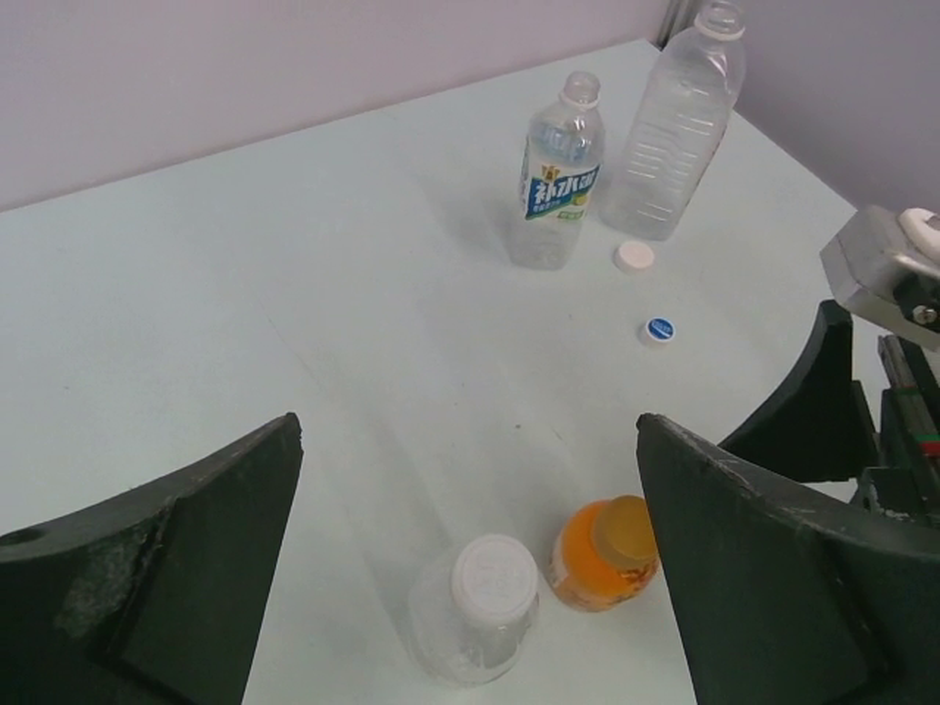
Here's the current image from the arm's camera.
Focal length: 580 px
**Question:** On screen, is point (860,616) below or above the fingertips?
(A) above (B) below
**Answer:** B

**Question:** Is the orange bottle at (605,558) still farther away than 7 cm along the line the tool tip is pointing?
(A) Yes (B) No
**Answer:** B

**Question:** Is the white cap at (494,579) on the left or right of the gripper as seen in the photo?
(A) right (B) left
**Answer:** A

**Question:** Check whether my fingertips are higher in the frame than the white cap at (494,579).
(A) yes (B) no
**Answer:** A

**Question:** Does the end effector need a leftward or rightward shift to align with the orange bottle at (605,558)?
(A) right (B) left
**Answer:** A

